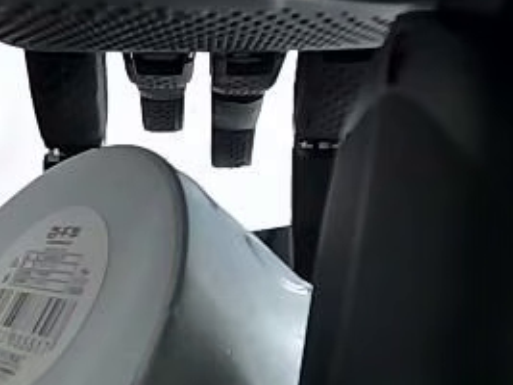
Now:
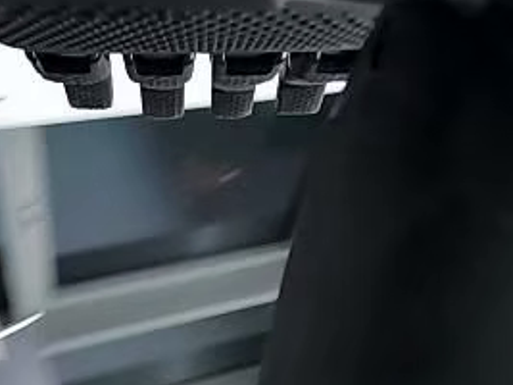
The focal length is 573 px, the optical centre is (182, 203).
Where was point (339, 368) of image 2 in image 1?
on the gripper
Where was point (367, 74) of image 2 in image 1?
on the gripper
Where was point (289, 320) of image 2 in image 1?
on the gripper
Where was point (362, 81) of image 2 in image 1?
on the gripper
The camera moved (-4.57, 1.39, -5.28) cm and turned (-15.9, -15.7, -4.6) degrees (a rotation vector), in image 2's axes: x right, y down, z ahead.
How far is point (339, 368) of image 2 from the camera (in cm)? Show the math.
Same point in image 1: it moves with the camera, so can't triangulate
Depth ≈ 6.0 cm
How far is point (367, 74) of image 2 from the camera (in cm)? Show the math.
Same point in image 1: it moves with the camera, so can't triangulate
Depth ≈ 6.0 cm
